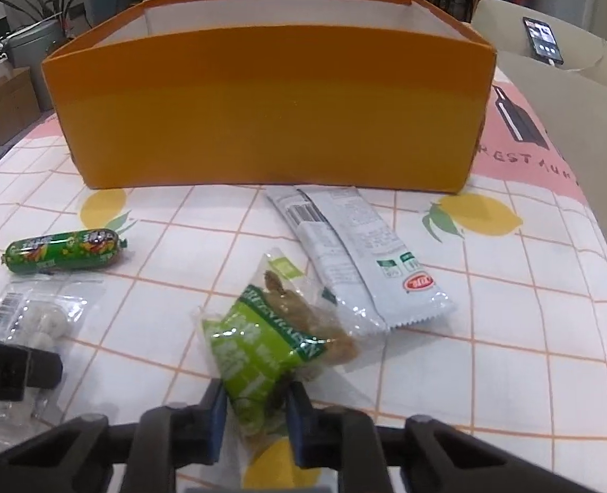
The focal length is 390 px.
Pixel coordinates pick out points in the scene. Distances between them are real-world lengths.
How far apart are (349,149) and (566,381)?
0.638 feet

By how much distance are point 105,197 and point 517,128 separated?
410mm

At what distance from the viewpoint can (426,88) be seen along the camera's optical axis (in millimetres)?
224

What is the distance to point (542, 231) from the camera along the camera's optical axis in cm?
25.9

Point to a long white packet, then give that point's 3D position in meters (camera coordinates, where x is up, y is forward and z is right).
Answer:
(359, 254), at (-0.004, 0.212, 0.030)

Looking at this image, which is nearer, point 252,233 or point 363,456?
point 363,456

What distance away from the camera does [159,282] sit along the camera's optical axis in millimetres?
214

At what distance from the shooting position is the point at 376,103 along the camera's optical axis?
0.233m

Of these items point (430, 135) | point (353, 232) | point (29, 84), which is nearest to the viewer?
point (353, 232)

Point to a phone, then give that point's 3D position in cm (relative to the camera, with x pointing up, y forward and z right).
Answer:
[542, 41], at (48.0, 69.4, 55.0)

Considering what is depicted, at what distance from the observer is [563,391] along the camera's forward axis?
169mm

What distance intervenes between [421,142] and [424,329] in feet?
0.412

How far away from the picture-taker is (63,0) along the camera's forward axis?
1.508 m

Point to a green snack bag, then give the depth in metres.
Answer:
(257, 349), 0.126 metres

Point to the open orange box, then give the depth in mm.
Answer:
(263, 116), 241 mm

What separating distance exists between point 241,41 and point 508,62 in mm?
636

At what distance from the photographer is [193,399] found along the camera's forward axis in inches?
6.51

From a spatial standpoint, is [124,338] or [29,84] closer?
[124,338]

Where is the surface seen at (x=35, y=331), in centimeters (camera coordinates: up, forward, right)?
(-4.3, 17.8, -14.6)

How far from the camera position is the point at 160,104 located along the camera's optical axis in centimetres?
23.3

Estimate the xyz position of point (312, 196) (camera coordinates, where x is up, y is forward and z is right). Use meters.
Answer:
(0.032, 0.254, 0.006)
